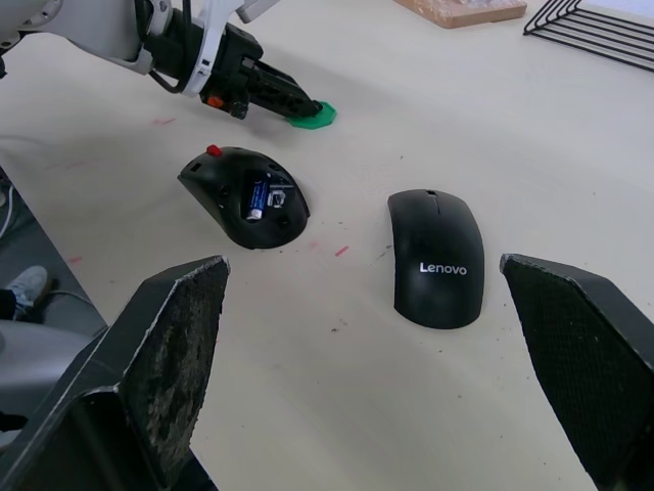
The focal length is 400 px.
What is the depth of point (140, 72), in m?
0.294
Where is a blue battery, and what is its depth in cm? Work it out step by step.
Position in the image: (260, 193)
Edges: (254, 220), (263, 179)
Size in the image = sqrt((263 - 254)**2 + (220 - 179)**2) = 42 px
True size ~ 2.9 cm
Distance from the camera = focal length * true size / size in the image = 400 * 2.9 / 42 = 27.6 cm
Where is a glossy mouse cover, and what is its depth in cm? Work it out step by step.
Position in the image: (436, 237)
Edges: (396, 261), (484, 256)
Size in the image = sqrt((484 - 396)**2 + (261 - 256)**2) = 88 px
True size ~ 5.3 cm
Distance from the camera = focal length * true size / size in the image = 400 * 5.3 / 88 = 24.1 cm
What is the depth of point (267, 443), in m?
0.186
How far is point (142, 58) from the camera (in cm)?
28.3
